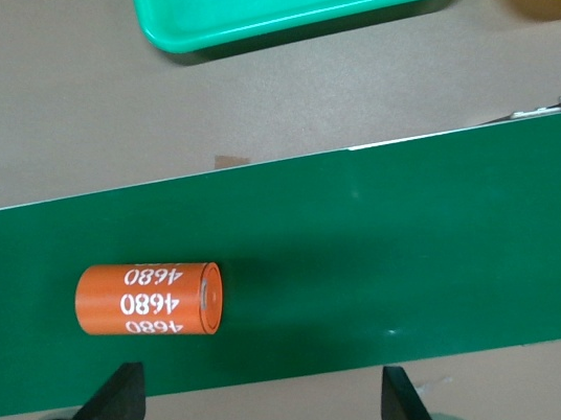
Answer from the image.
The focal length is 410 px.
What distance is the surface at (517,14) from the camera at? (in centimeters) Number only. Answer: 30.7
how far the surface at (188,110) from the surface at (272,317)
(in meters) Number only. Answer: 0.179
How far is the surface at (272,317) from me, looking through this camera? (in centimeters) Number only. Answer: 27.3
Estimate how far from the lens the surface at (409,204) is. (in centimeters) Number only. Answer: 26.1
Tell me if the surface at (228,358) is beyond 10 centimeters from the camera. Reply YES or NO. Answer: YES
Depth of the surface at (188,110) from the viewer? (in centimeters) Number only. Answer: 33.5
